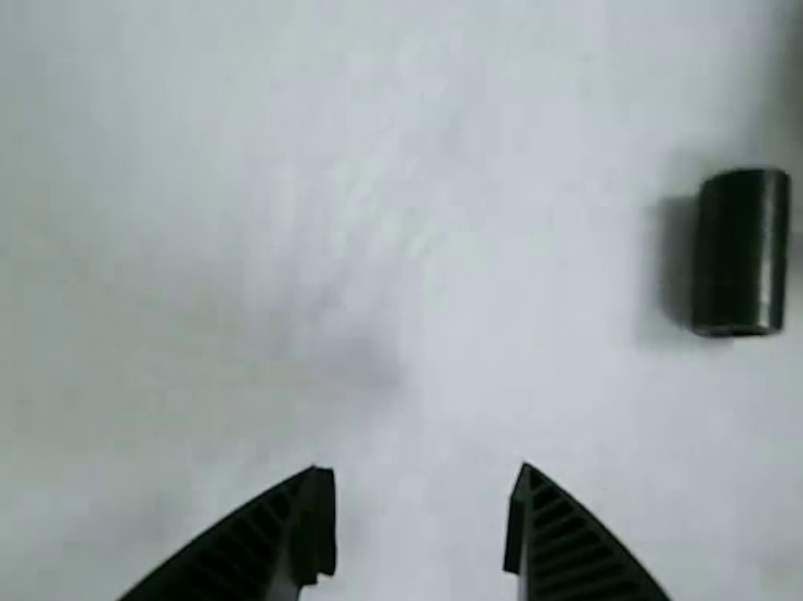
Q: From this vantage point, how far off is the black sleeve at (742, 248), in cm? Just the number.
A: 15.9
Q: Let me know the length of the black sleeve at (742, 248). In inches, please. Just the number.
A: 1.5
